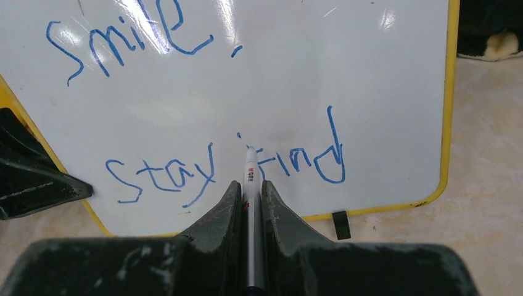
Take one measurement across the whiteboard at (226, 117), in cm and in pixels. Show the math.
Real size ≈ 34.4 cm
Edge pixels: (30, 117), (443, 117)
Size in pixels = 443 - 30 = 413 px
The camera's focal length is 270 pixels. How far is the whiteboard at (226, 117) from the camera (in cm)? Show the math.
Distance = focal length · real size / size in pixels = 270 · 34.4 / 413 = 22.5 cm
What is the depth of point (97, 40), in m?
0.197
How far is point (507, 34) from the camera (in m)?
0.307
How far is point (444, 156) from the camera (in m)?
0.213
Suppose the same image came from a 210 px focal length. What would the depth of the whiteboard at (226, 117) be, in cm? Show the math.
Distance = focal length · real size / size in pixels = 210 · 34.4 / 413 = 17.5 cm
